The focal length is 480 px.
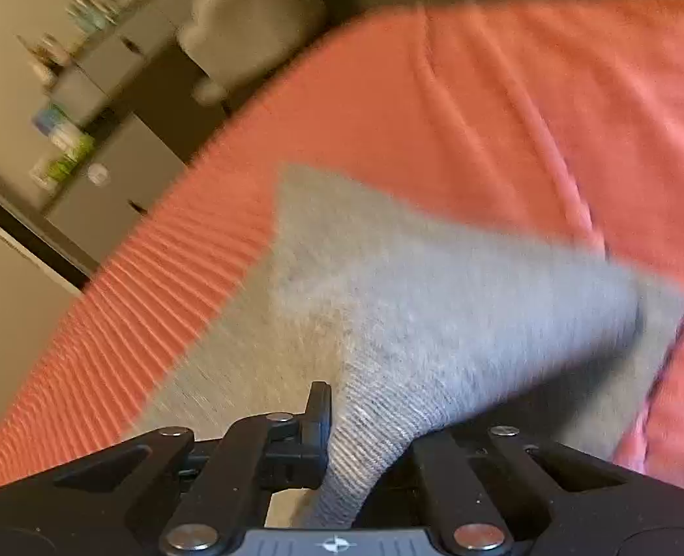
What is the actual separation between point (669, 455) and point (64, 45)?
6.159 feet

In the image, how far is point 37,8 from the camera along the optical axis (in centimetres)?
129.6

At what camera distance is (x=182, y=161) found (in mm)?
1425

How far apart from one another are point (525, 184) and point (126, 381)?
1.009 ft

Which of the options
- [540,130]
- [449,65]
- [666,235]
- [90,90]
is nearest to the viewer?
[666,235]

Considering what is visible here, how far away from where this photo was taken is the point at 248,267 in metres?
0.328

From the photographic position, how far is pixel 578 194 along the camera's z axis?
0.212 meters

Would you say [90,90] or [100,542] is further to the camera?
[90,90]

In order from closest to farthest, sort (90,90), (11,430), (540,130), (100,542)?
(100,542), (540,130), (11,430), (90,90)

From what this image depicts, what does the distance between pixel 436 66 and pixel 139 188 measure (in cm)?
119.5

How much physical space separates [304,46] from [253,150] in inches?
39.68

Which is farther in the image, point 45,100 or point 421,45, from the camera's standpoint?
point 45,100

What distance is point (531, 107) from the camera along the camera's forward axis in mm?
260

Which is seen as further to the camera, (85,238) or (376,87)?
(85,238)

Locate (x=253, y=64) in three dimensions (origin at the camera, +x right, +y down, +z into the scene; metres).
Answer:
(-0.241, -0.591, 1.255)

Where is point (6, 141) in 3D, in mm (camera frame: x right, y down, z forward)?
(-1174, -483, 1382)

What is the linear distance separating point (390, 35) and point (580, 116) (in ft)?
0.862

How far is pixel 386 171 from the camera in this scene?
1.005 ft

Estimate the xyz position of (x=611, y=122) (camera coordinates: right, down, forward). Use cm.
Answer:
(14.1, -8.1, 21.9)

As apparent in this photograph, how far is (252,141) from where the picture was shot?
467 millimetres

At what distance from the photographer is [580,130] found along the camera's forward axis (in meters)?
0.231

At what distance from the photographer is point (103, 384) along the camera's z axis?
0.362 meters

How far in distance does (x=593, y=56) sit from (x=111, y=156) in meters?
1.317
